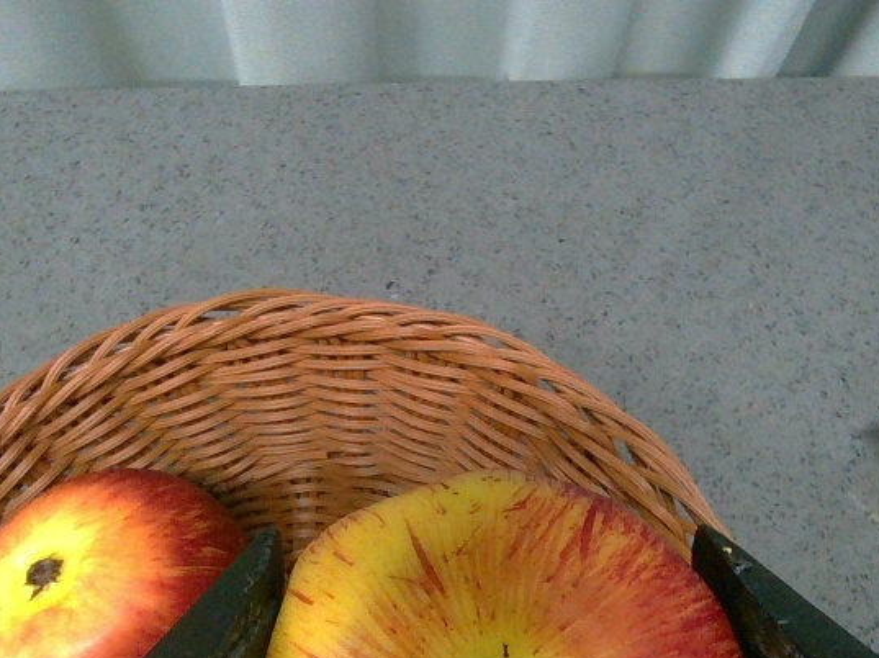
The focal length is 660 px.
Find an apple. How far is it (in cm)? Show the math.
Location: (491, 626)
Endpoints: (275, 627), (729, 627)
Span in pixels = 729 − 275 = 454 px
Physical span ≈ 5.5 cm
Depth = focal length × physical span ÷ span in pixels = 660 × 5.5 ÷ 454 = 8.0 cm
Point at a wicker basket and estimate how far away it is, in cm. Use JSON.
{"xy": [306, 405], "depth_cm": 21.1}
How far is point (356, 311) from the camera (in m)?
0.195
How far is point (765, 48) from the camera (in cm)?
34.9
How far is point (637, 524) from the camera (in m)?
0.082
